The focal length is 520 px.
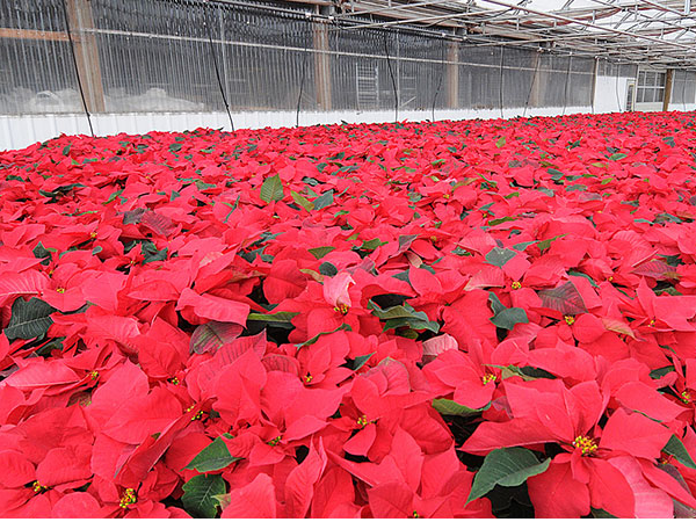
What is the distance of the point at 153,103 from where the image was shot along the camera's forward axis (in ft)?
21.1

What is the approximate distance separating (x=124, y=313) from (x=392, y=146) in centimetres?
226

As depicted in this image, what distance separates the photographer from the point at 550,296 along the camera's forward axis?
29.2 inches

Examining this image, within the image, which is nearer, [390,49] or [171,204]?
[171,204]

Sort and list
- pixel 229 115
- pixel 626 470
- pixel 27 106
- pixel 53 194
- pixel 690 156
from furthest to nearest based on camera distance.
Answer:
1. pixel 229 115
2. pixel 27 106
3. pixel 690 156
4. pixel 53 194
5. pixel 626 470

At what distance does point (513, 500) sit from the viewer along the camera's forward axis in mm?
480

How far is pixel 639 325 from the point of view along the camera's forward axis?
2.21ft

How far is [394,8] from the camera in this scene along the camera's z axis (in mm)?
6737

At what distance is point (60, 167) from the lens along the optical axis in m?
2.33

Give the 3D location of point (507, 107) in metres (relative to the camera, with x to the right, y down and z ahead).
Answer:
(3.75, -3.61, 11.99)

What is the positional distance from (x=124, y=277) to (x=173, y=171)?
58.3 inches

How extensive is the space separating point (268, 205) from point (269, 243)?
47 centimetres

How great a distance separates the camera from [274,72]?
7450 mm

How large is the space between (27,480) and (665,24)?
43.0ft

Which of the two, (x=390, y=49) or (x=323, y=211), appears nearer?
(x=323, y=211)

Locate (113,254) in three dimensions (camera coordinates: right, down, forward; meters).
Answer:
(-0.49, -0.01, 1.15)

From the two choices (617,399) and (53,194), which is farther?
(53,194)

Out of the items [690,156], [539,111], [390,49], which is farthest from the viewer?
[539,111]

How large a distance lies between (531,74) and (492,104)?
6.88 feet

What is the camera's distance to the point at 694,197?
58.5 inches

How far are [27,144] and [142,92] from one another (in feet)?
4.40

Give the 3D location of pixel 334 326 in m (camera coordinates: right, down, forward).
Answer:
(-0.02, 0.08, 0.68)

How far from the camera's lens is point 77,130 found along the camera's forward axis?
5881mm
